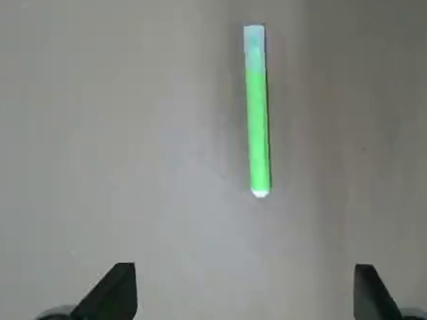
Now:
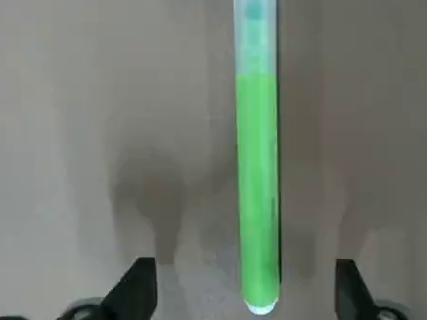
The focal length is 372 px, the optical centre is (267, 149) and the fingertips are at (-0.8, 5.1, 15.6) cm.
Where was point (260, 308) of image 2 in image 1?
[260, 192]
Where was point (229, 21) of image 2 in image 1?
[242, 54]
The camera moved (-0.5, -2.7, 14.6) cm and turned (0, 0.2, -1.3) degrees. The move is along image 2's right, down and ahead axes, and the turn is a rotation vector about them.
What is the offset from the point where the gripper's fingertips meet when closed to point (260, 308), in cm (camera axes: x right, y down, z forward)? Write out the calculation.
Match in image 1: (260, 192)
Lens distortion: small
Without the rotation = (260, 192) rotated by (0, -0.2, 1.3) degrees = (258, 192)
Shift in y = 192 - 308 = -116 px
Pixels from centre = 192 - 149 = 43 px
Depth = (focal length × move down - pixels from centre × move ahead) / shift = (372 × (-2.7) - 43 × 14.6) / (-116) = (-1004.4 - 627.8) / (-116) = -1632.2 / (-116) = 14.1 cm
Right of the camera = (x - centre x) × depth / focal length = (260 - 267) × 14.1 / 372 = -0.3 cm
Down from the camera = (y - centre y) × depth / focal length = (308 - 149) × 14.1 / 372 = 6.0 cm
Offset = (right, down, depth) - fingertips = (-0.3, 6.0, 14.1) - (-0.8, 5.1, 15.6) = (0.5, 0.9, -1.5) cm
If I closed now, would that point be between the fingertips? yes
